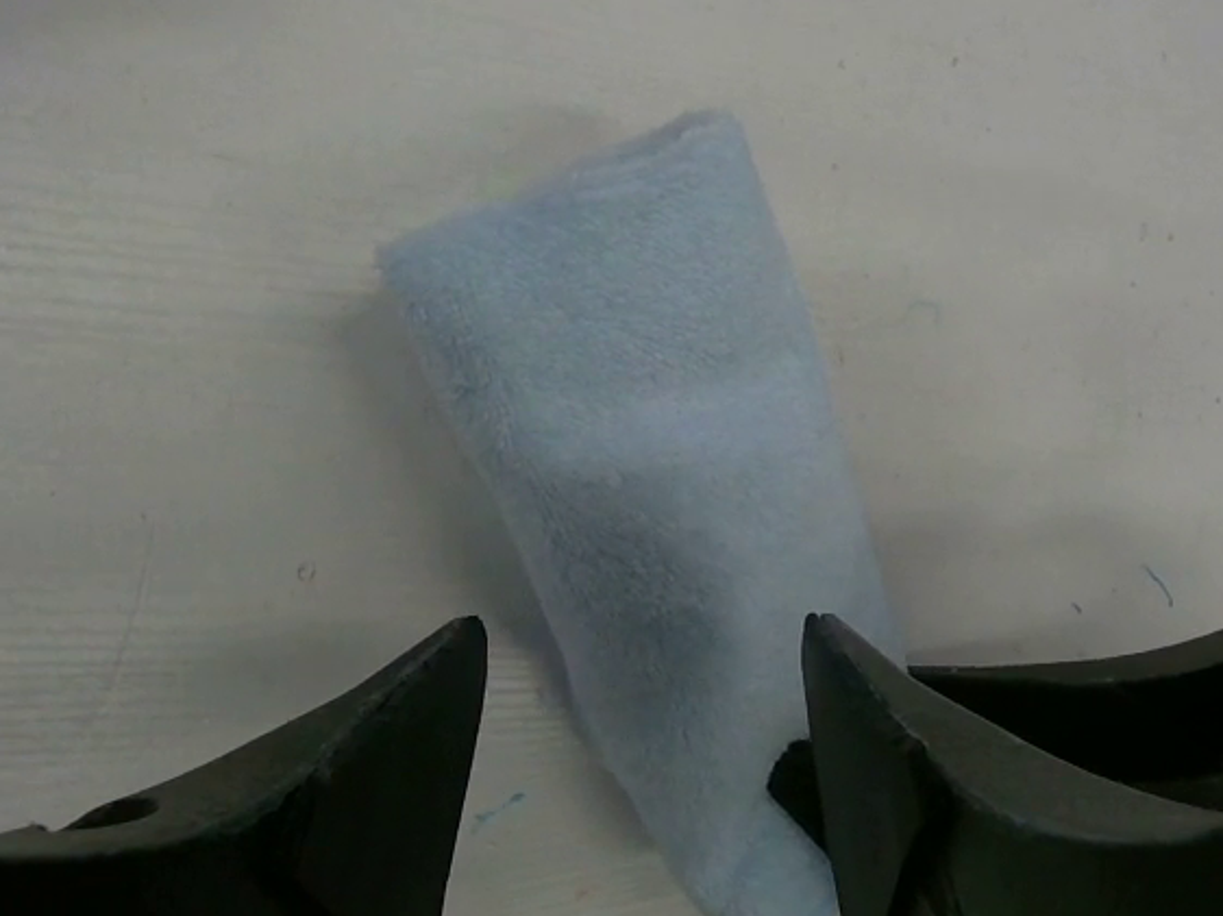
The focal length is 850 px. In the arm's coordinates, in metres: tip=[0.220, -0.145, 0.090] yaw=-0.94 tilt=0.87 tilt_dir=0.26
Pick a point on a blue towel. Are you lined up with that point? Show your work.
Blue towel: pixel (636, 481)
Where the gripper would land if lowered straight down: (599, 601)
Error right in the image ≈ 0.003 m
Error up in the image ≈ 0.025 m
Image right, in the arm's axes = (cos(yaw), sin(yaw)) = (cos(-0.94), sin(-0.94)) = (0.590, -0.808)
Image up, in the arm's axes = (-sin(yaw), cos(yaw)) = (0.808, 0.590)
Move = error right × image right + error up × image up = 0.003 × (0.590, -0.808) + 0.025 × (0.808, 0.590) = (0.022, 0.012) m
New position = tip + move = (0.220, -0.145) + (0.022, 0.012) = (0.242, -0.133) m
Distance to move = √(0.022² + 0.012²) = 0.025 m
Lined up (within 0.02 m)? 0.025 ≥ 0.02, so no
